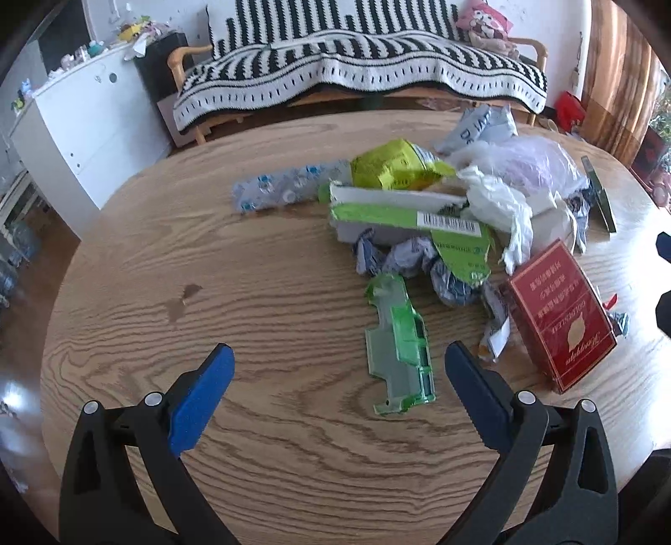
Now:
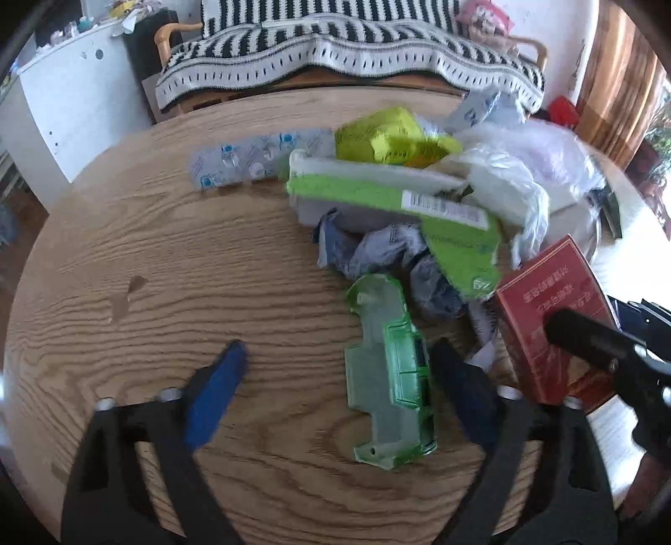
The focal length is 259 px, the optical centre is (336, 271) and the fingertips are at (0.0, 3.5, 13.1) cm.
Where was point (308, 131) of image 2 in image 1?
[329, 164]
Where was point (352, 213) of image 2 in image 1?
[382, 231]
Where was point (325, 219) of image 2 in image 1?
[362, 236]
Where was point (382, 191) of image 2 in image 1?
[402, 213]
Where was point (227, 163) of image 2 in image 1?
[264, 191]
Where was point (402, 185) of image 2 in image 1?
[415, 206]
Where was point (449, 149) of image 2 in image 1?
[443, 174]
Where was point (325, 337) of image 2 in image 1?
[350, 323]
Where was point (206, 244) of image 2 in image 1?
[250, 257]
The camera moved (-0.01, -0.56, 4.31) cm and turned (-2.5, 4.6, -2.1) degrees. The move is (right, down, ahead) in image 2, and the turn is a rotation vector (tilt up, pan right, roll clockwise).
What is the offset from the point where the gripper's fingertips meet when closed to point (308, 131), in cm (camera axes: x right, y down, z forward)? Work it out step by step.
In image 1: (329, 164)
Lens distortion: too large to triangulate
Depth ≈ 15.8 cm
Right of the camera ≈ -1.9 cm
Down from the camera ≈ -9.6 cm
From the fingertips = (right, down, depth) - fingertips = (-1.9, -9.6, 15.8) - (0.0, 3.5, 13.1) = (-1.9, -13.1, 2.7) cm
If I closed now, would that point be between the fingertips? no
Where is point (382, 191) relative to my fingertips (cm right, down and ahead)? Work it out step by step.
In image 1: (402, 213)
Lens distortion: small
Corrected for the turn = (402, 213) rotated by (2.5, -4.6, 2.1) degrees = (383, 204)
Shift in y = 204 - 191 = 13 px
Pixels from centre = 204 - 271 = -67 px
Depth = (focal length × move down - pixels from centre × move ahead) / shift = (259 × (-0.56) - (-67) × 4.31) / 13 = (-145.04 - (-288.77)) / 13 = 143.73 / 13 = 11.1 cm
Right of the camera ≈ 2.1 cm
Down from the camera ≈ -3.6 cm
From the fingertips = (right, down, depth) - fingertips = (2.1, -3.6, 11.1) - (0.0, 3.5, 13.1) = (2.1, -7.1, -2.0) cm
If I closed now, would that point be between the fingertips? no
